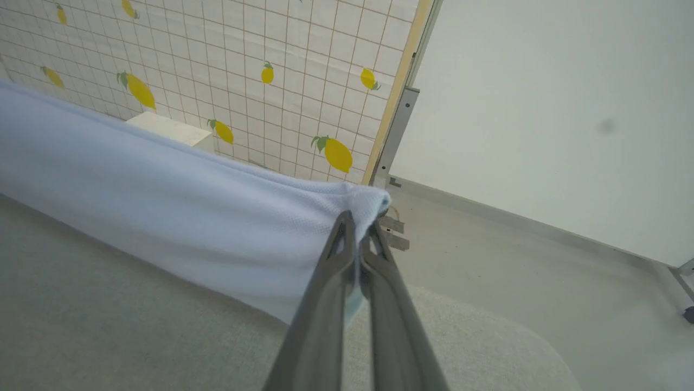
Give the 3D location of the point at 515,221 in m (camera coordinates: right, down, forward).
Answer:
(0.550, 0.088, 0.856)

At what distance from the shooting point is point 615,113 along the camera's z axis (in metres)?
0.60

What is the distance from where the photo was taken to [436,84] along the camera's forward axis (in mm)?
660

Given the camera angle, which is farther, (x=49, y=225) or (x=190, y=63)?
(x=190, y=63)

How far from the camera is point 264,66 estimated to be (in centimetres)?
56.2

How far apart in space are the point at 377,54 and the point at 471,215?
0.62 m

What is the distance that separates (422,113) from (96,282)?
2.328ft

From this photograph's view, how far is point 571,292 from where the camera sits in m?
0.74

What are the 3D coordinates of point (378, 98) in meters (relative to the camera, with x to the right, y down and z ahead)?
(0.066, -0.197, 0.544)

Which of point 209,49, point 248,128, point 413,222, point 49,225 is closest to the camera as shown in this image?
point 49,225

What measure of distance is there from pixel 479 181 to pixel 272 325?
75.9 centimetres

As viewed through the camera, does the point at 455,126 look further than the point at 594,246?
No

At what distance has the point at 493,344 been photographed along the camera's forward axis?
9.75 inches

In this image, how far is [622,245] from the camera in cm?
80.8

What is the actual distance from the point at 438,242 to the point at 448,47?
1.653ft

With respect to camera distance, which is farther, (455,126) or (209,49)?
(455,126)

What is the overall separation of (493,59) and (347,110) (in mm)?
357

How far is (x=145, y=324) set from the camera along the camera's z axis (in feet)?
0.60

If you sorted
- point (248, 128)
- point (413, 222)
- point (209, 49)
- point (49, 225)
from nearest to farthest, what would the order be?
point (49, 225) → point (209, 49) → point (248, 128) → point (413, 222)

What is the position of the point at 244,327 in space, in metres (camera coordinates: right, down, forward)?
(-0.075, 0.099, 0.198)

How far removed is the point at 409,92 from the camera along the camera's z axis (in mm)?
663

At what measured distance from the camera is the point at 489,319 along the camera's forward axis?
27.7 centimetres

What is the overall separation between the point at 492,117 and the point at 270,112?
1.815 feet
